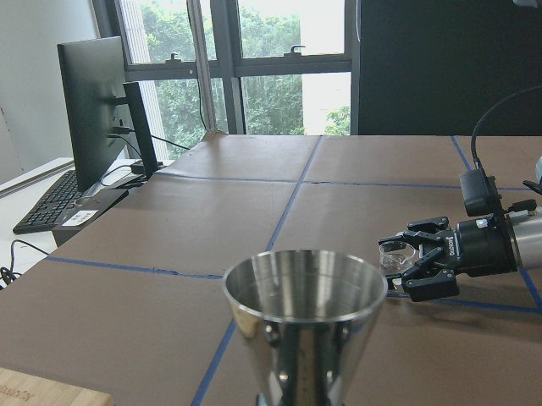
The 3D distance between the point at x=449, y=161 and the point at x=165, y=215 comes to 0.722 metres.
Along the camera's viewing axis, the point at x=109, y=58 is 1.038 metres out.
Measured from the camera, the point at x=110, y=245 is 0.746 metres away.
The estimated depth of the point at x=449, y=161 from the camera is 1.019 metres.
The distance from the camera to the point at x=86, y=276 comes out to 0.658 metres.
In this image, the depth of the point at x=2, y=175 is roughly 2.126 metres.
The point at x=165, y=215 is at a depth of 0.848 metres.
